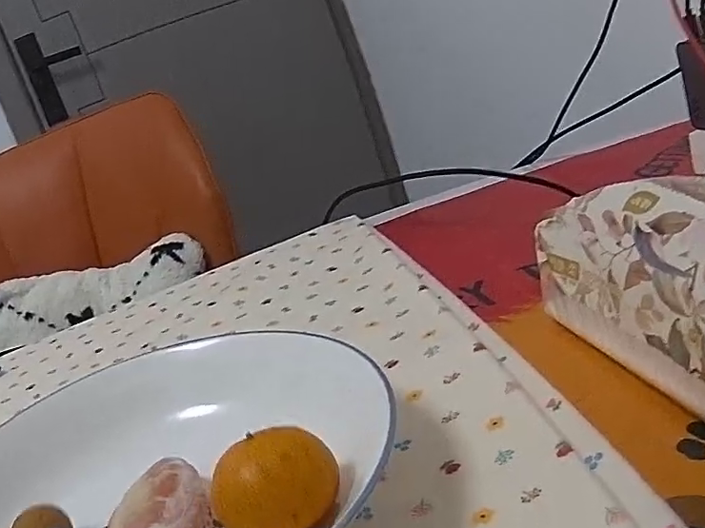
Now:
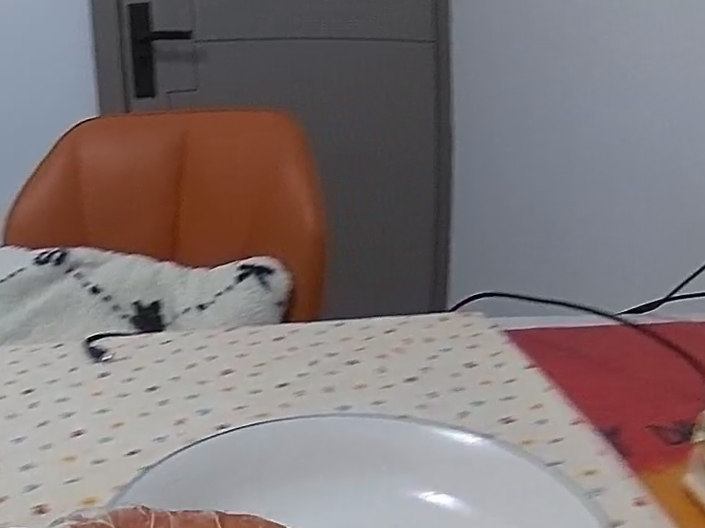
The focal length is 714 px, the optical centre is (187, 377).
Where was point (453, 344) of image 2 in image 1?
[317, 255]
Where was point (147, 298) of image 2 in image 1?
[77, 308]
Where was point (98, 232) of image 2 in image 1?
[24, 261]
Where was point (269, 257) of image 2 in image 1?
[175, 233]
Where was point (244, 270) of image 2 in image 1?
[156, 253]
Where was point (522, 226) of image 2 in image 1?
[451, 124]
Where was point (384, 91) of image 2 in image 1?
[284, 40]
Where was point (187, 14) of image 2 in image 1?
[71, 32]
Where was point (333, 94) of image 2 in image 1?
[236, 59]
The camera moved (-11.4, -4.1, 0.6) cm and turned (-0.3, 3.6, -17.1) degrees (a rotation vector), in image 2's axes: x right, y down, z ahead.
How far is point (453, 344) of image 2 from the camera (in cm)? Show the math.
Same point in image 1: (317, 255)
Lens distortion: too large to triangulate
Depth by eye ≈ 51.2 cm
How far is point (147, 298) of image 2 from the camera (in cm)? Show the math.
Same point in image 1: (77, 308)
Lens distortion: small
Corrected for the turn = (77, 308) rotated by (0.3, -3.6, 17.1) degrees = (57, 267)
Disparity in x = 57 - 147 = -90 px
Pixels from centre = 57 - 187 = -130 px
Depth = (focal length * move right - pixels from centre * move ahead) / disparity = (714 * (-11.4) - (-130) * 0.6) / (-90) = (-8139.6 - (-78)) / (-90) = -8061.6 / (-90) = 89.6 cm
